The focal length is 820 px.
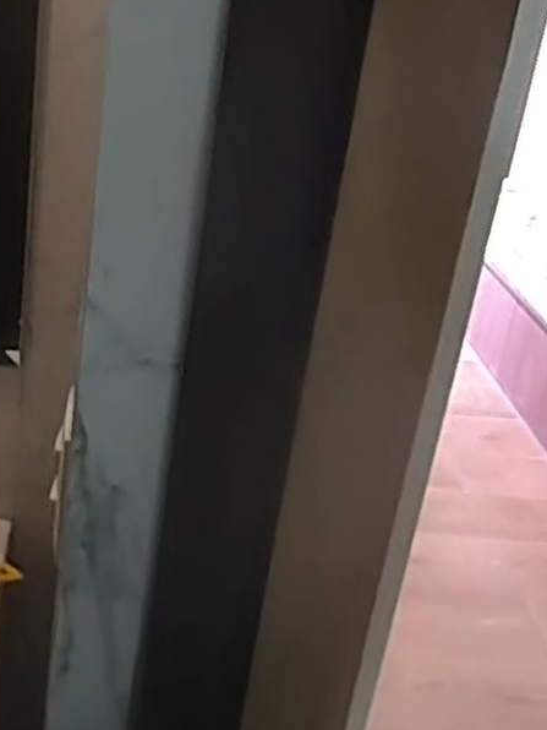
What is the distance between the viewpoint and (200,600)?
1.548 feet

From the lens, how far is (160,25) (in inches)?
12.86

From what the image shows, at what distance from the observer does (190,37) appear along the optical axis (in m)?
0.330

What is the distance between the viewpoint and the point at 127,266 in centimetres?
38.1

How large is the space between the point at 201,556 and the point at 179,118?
0.749ft

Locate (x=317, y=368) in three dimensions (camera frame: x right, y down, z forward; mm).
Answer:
(18, -2, 389)

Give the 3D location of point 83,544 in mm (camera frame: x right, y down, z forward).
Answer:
(-104, 93, 465)

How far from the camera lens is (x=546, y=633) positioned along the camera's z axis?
272.9cm

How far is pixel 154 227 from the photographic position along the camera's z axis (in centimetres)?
37.3

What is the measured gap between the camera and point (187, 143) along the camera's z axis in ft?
1.161

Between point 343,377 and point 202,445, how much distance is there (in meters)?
0.083

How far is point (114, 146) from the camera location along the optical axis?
0.352 meters

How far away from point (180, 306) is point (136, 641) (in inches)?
8.25

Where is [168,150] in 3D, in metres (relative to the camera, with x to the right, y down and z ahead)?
(-0.046, -0.095, 0.355)

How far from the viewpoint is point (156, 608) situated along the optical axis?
48.8 centimetres
